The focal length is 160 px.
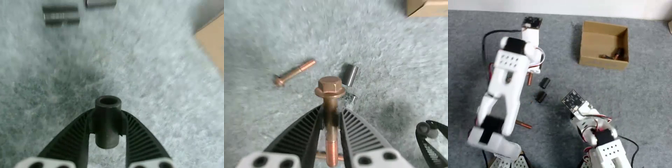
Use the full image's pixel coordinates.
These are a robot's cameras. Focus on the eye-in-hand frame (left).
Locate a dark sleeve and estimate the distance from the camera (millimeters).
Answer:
(108, 105), 107 millimeters

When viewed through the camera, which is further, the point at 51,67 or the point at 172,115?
the point at 172,115

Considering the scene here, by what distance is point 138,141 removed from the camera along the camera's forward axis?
92 mm

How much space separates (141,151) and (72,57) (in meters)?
0.11

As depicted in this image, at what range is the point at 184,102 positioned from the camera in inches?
7.42

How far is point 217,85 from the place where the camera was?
21.0cm

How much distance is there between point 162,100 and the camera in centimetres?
18.0

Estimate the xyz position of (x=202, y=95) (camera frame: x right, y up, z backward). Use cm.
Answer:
(10.8, -1.5, -19.9)

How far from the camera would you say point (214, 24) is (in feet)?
0.61

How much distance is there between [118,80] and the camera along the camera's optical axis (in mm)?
169

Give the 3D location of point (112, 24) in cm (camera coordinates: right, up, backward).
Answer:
(-0.3, 6.9, -18.2)

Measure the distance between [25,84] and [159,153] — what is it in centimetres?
12.5

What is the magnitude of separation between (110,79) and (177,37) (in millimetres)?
111

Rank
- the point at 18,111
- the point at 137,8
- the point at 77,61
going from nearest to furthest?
the point at 18,111, the point at 77,61, the point at 137,8

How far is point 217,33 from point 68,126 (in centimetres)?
19.6

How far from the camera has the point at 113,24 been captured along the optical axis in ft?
0.60

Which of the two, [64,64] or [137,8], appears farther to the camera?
[137,8]

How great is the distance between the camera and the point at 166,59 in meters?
0.19
